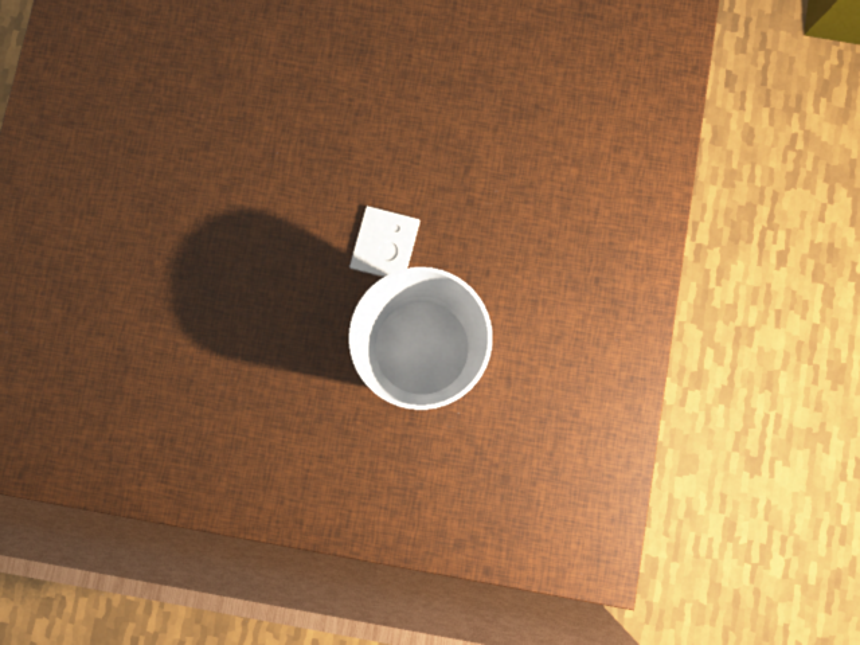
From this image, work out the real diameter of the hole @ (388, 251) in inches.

1.2

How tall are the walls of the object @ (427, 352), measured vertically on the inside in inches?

5.8

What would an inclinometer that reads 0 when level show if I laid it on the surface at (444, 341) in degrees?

0

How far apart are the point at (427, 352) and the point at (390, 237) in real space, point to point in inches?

7.3

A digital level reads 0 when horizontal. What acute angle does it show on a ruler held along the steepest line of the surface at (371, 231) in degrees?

0

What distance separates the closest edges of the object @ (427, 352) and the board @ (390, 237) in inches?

1.2

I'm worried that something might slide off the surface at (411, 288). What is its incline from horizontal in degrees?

82

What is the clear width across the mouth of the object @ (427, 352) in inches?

7.0

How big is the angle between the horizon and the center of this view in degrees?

83

